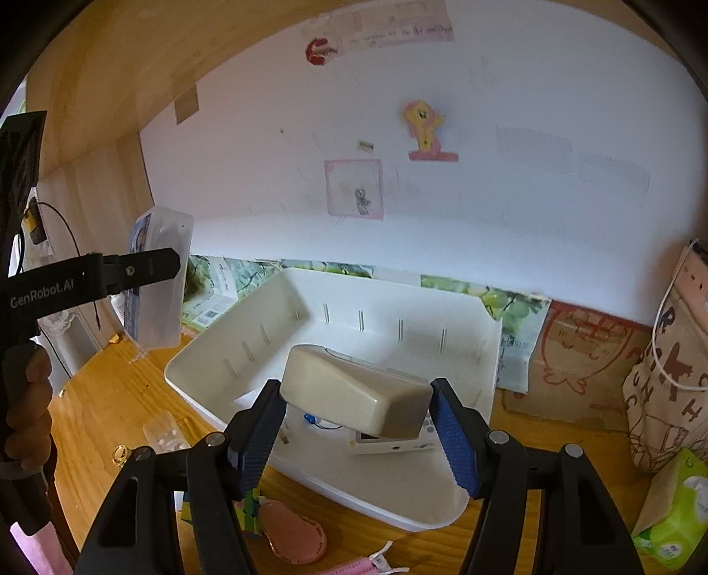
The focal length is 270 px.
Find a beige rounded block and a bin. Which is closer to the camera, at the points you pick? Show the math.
Beige rounded block: at (341, 381), depth ≈ 9.2 cm
Bin: at (381, 316), depth ≈ 36.7 cm
Comparison: 9.2 < 36.7
Answer: beige rounded block
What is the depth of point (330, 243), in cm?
34.6
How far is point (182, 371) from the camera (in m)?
0.263
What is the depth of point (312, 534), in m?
0.167
